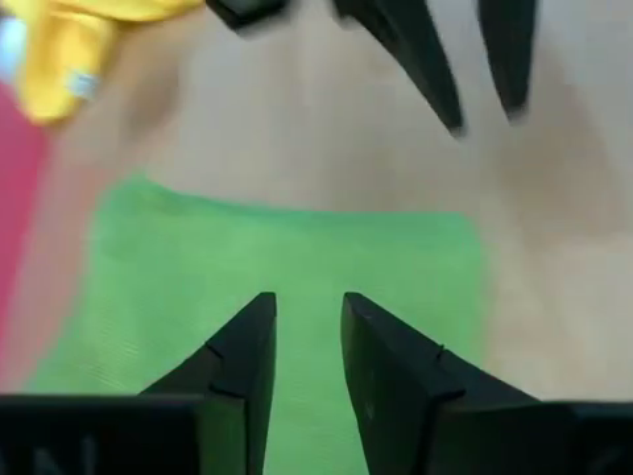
If this photo were mirrored left to right, would the part of the green fabric seen at (187,251) end up on the right half? Answer: yes
Which side of the image is free of the yellow towel seen at (71,25), right or left? Answer: right
